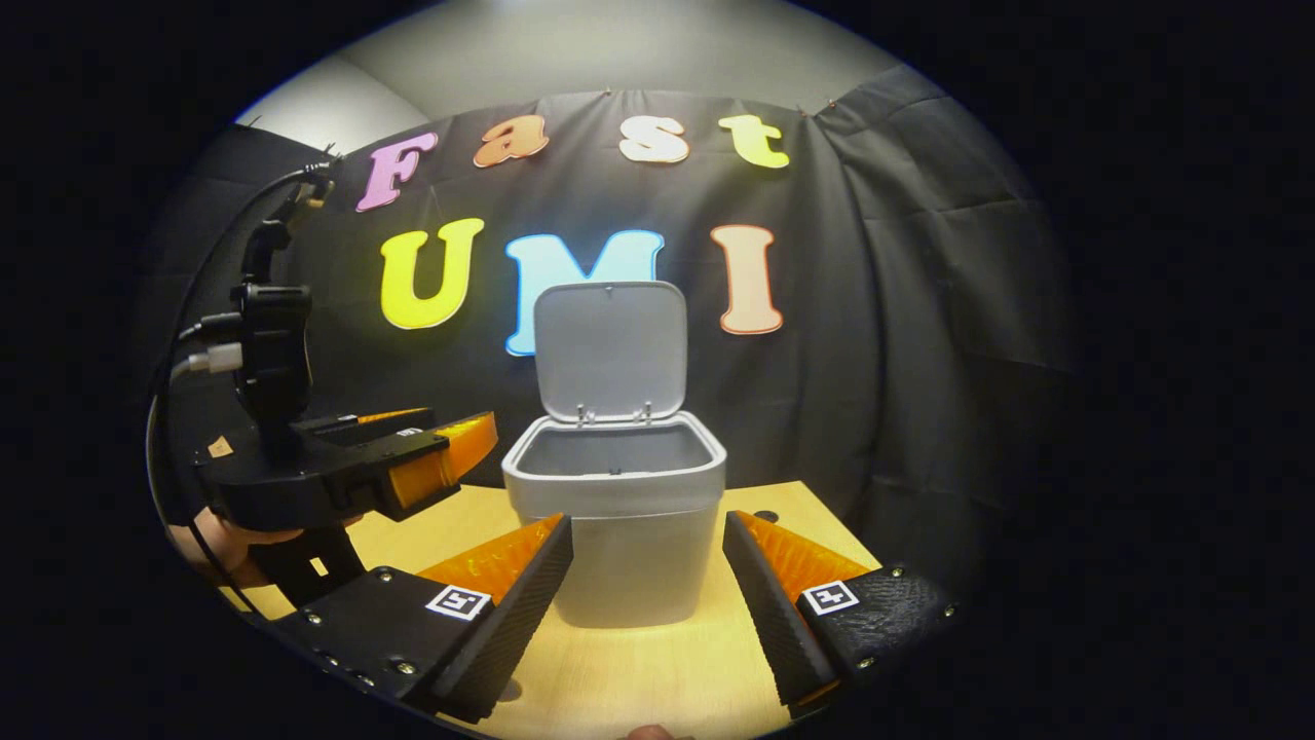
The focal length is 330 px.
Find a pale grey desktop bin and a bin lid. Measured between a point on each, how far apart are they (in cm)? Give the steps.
Pale grey desktop bin: at (618, 460), depth ≈ 43.7 cm
Bin lid: at (609, 325), depth ≈ 40.9 cm
Difference in the image plane ≈ 20.5 cm
Depth difference = 43.7 - 40.9 = 2.8 cm
Straight-line distance = √(difference in the image plane² + depth difference²) = √(20.5² + 2.8²) = 20.7 cm
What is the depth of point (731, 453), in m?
0.748
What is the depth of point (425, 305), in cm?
62.2
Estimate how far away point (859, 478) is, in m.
0.772
